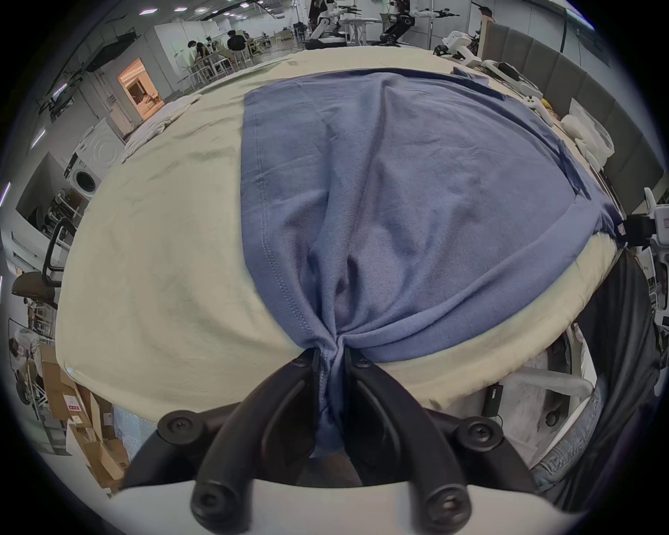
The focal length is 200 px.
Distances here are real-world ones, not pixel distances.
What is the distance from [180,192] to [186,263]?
0.10 metres

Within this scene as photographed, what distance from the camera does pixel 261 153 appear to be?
168 mm

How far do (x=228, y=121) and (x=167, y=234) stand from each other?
0.675 feet

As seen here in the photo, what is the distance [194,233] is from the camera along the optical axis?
5.60 inches

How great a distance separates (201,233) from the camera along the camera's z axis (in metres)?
0.14

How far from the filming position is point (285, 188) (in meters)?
0.15

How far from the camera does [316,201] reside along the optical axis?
14.3 cm

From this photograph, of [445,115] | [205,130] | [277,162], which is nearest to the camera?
[277,162]

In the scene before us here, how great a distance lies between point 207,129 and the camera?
221 mm

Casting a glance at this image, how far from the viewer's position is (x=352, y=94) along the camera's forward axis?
0.643 ft

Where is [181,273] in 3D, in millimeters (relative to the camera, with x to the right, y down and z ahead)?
(-125, 4, 130)

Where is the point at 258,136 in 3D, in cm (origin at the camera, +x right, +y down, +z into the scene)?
(-8.5, -14.7, 17.8)

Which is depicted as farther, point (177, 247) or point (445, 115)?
point (445, 115)

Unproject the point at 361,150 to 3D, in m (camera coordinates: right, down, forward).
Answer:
(0.023, -0.103, 0.152)

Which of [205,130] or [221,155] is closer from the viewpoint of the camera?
[221,155]

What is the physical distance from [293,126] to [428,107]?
189 millimetres

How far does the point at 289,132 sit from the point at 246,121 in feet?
0.27

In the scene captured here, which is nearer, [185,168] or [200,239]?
[200,239]

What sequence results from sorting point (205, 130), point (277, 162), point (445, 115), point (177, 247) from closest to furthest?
point (177, 247) < point (277, 162) < point (445, 115) < point (205, 130)

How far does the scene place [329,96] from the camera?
7.77 inches

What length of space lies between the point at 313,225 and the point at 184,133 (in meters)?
0.36

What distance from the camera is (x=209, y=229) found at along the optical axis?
0.14m
